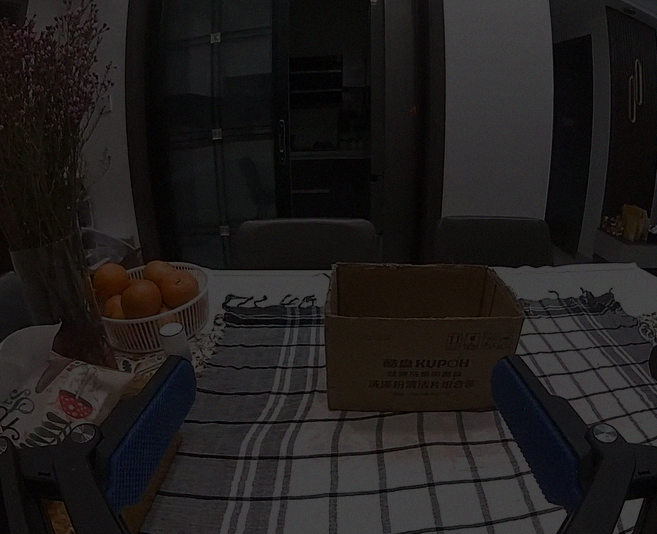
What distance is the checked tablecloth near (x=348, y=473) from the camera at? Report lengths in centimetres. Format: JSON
{"answer_cm": 35.3}
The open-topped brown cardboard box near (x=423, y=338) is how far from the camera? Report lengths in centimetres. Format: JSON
{"answer_cm": 38.2}
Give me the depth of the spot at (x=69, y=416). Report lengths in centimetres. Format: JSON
{"answer_cm": 24.5}
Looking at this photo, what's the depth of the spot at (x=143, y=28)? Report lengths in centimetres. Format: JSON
{"answer_cm": 137.3}
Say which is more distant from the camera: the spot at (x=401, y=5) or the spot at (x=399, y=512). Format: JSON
{"answer": "spot at (x=401, y=5)"}
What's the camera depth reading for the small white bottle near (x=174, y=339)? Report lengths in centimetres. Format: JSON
{"answer_cm": 49.7}
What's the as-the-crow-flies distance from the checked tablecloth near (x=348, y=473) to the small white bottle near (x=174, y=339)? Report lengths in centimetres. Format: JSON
{"answer_cm": 31.3}
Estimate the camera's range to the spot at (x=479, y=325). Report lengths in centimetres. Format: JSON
{"answer_cm": 36.9}
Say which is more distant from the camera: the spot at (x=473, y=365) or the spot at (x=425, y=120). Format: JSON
{"answer": "spot at (x=425, y=120)"}
